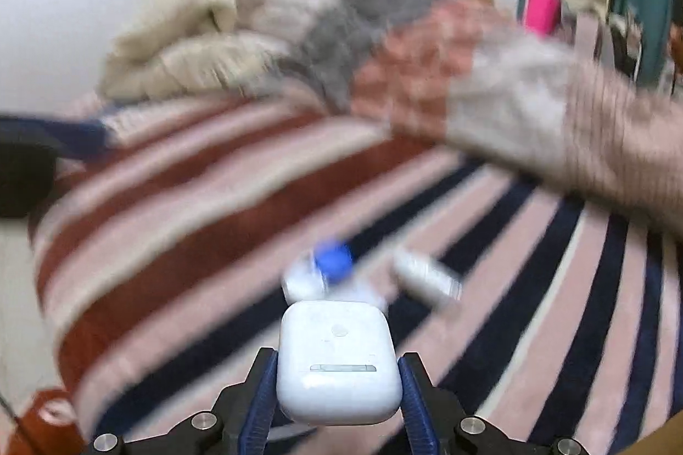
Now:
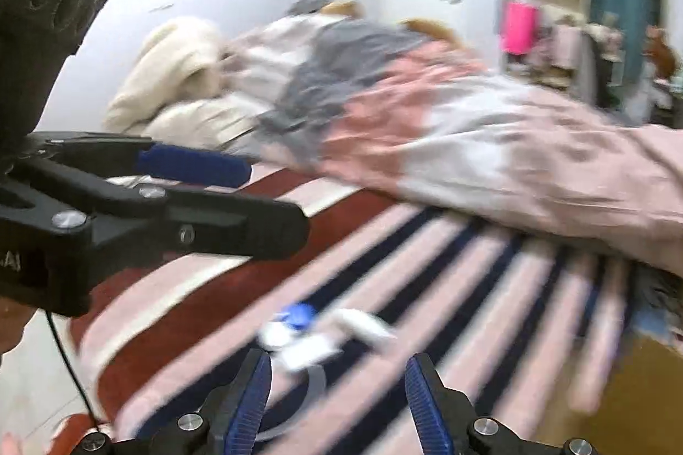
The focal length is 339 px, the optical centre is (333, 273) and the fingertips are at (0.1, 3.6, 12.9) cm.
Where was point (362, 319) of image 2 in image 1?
[424, 266]
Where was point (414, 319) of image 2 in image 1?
[480, 275]
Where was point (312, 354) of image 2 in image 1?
[354, 311]
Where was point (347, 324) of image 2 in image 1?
[403, 272]
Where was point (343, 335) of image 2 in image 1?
[394, 288]
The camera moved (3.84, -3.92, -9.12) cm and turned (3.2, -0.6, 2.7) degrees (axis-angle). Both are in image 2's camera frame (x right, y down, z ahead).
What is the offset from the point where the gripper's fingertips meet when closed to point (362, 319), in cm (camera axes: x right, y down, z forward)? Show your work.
Same point in image 1: (424, 266)
Lens distortion: small
With the camera's turn undone = (424, 266) rotated by (-3.2, 0.6, -2.7) degrees = (428, 281)
Shift in x = 428 - 362 = 66 px
Pixels from centre = 428 - 333 = 95 px
Depth = (focal length * move right - pixels from centre * move ahead) / shift = (339 * 3.84 - 95 * (-9.12)) / 66 = (1301.76 - (-866.4)) / 66 = 2168.16 / 66 = 32.9 cm
Right of the camera = (x - centre x) * depth / focal length = (362 - 333) * 32.9 / 339 = 2.8 cm
Down from the camera = (y - centre y) * depth / focal length = (319 - 273) * 32.9 / 339 = 4.5 cm
From the fingertips = (right, down, depth) - fingertips = (2.8, 4.5, 32.9) - (0.1, 3.6, 12.9) = (2.7, 0.9, 20.0) cm
Between the fingers? no
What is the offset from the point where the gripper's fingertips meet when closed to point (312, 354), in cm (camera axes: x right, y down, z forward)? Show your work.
Same point in image 1: (354, 311)
Lens distortion: small
With the camera's turn undone = (354, 311) rotated by (-3.2, 0.6, -2.7) degrees = (360, 329)
Shift in x = 360 - 312 = 48 px
Pixels from centre = 360 - 333 = 27 px
Depth = (focal length * move right - pixels from centre * move ahead) / shift = (339 * 3.84 - 27 * (-9.12)) / 48 = (1301.76 - (-246.24)) / 48 = 1548 / 48 = 32.2 cm
Right of the camera ≈ -2.1 cm
Down from the camera ≈ 7.9 cm
From the fingertips = (right, down, depth) - fingertips = (-2.1, 7.9, 32.2) - (0.1, 3.6, 12.9) = (-2.2, 4.3, 19.3) cm
Between the fingers? no
